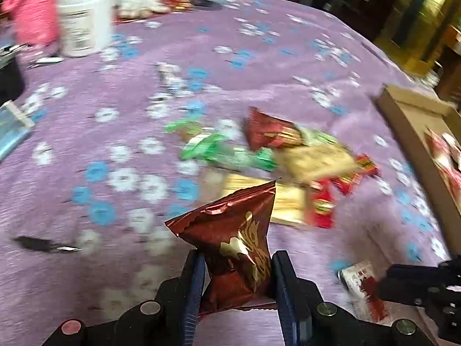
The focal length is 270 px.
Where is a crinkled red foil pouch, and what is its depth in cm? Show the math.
Position in the image: (229, 228)
Opposite edges: (219, 199), (255, 295)
Apparent span = √((255 − 219)² + (295 − 199)²) = 103 px
True span ≈ 4.2 cm
Distance = focal length × true span / apparent span = 270 × 4.2 / 103 = 11.0 cm
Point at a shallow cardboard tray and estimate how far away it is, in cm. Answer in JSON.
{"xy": [427, 112], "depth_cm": 40.2}
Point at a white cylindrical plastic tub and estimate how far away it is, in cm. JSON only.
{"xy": [84, 2], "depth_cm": 24.4}
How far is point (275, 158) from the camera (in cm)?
23.4
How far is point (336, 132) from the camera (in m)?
0.308
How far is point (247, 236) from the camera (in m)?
0.105
